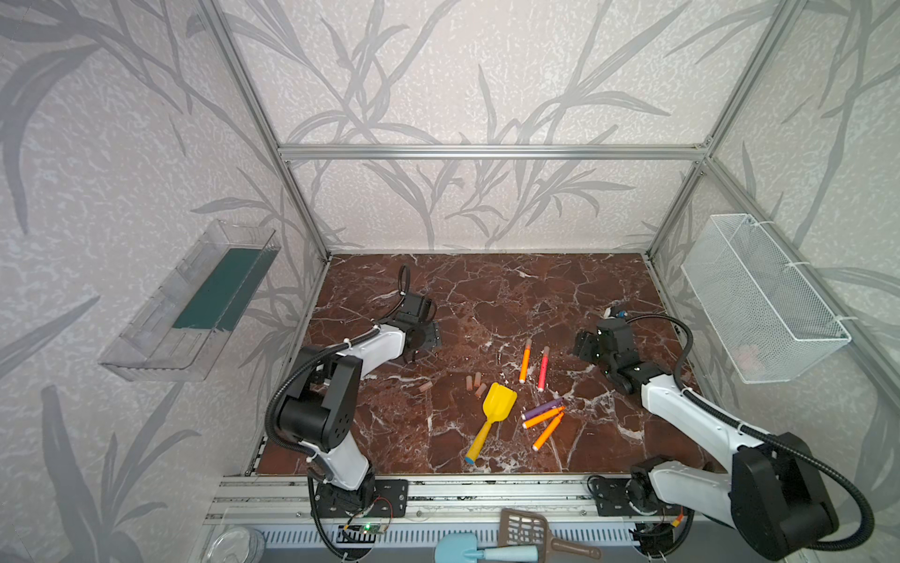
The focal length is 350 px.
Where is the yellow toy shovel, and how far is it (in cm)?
(499, 403), 88.2 cm
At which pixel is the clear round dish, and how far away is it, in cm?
(234, 539), 66.1 cm
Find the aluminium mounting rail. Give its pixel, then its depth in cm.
(429, 497), 76.8 cm
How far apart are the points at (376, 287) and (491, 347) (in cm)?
43.7
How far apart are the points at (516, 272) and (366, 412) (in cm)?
63.2
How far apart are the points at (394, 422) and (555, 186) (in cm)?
82.4
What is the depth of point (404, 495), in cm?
75.1
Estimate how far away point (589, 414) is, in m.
0.875
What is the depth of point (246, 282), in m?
0.670
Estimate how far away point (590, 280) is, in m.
1.161
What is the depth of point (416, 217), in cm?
116.9
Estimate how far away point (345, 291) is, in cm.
113.3
